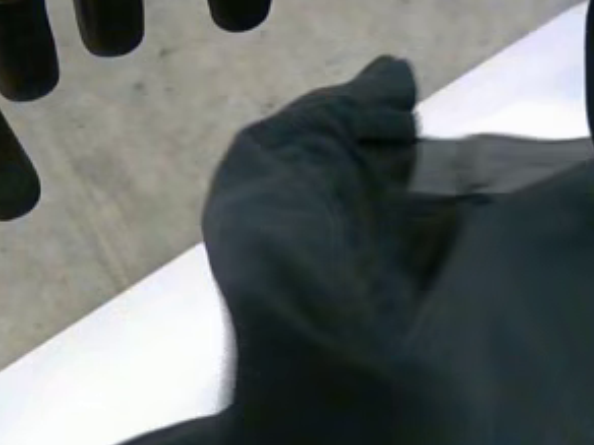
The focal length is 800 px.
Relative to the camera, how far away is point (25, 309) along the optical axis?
2.281ft

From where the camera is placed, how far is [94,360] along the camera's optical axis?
59.4 centimetres

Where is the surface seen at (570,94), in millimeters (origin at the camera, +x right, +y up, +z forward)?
(240, 110, 735)

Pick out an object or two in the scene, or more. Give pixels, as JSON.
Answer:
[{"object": "dark cloth", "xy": [424, 425]}]

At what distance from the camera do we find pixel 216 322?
56.4 cm

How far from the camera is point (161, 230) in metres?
0.757

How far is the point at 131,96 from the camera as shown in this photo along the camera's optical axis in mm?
737

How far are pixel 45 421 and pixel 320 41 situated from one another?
0.483 m

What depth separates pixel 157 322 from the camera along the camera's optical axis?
615 millimetres

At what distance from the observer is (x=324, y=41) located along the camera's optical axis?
2.748 ft

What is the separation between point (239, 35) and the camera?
2.586ft

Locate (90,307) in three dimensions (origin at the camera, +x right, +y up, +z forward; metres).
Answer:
(-0.189, -0.079, 0.720)
